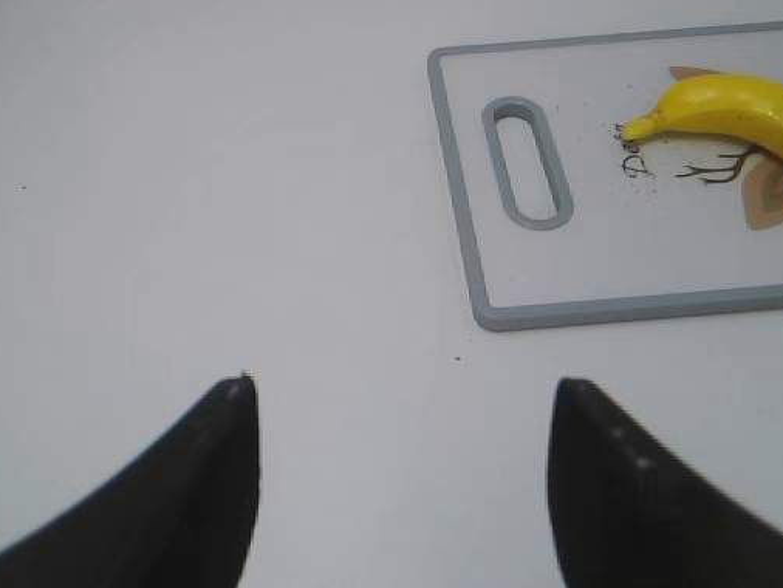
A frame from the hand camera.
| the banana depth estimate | 43.5 centimetres |
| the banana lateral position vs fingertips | right: 21.6 centimetres |
